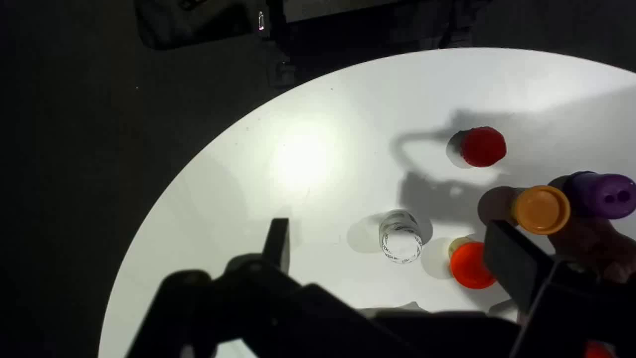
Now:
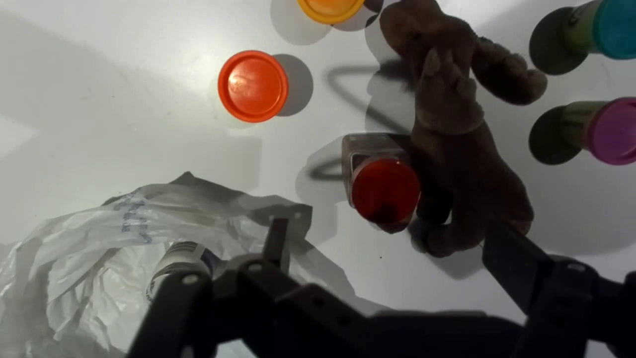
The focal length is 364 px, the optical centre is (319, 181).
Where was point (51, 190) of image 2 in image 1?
hidden
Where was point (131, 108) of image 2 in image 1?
[370, 253]
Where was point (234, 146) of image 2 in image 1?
[439, 289]
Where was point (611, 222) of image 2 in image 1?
out of view
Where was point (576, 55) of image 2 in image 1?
out of view
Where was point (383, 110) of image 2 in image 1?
hidden
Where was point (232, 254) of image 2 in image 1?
out of view
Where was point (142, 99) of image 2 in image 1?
[379, 248]
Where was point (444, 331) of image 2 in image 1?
on the gripper
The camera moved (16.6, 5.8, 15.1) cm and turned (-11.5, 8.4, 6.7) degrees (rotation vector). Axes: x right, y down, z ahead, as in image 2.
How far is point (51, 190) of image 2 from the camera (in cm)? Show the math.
Match in image 1: hidden, so can't triangulate
Estimated depth: about 34.4 cm
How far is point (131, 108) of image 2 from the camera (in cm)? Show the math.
Match in image 1: (370, 253)
Lens distortion: small
Without the rotation = (370, 253) rotated by (11.5, -8.4, -6.7) degrees = (319, 176)
Parallax in x = 319 - 131 = 188 px
Pixels from centre = 319 - 319 = 0 px
Depth = (focal length * move right - pixels from centre * move ahead) / parallax = (364 * 16.6 - 0 * 15.1) / 188 = (6042.4 - 0) / 188 = 6042.4 / 188 = 32.1 cm
